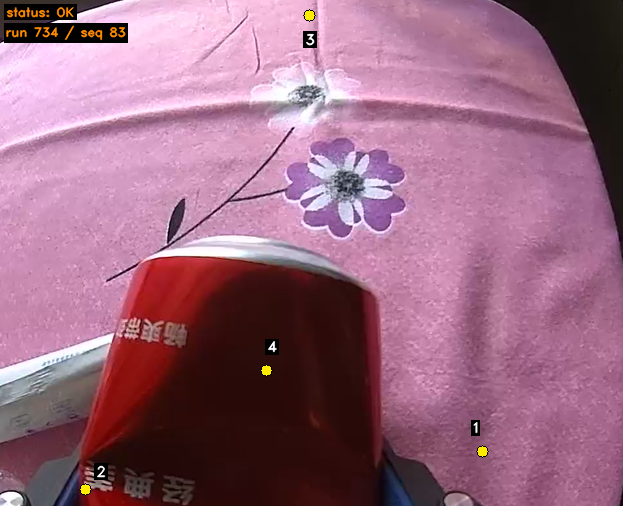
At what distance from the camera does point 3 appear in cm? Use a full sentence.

The distance from the camera to point 3 comes out to 21.5 cm.

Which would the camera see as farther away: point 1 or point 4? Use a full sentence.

Of point 1 and point 4, the more distant from the viewpoint is point 1.

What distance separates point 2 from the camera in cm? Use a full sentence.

Seen from the camera, point 2 lies at a depth of 6.2 cm.

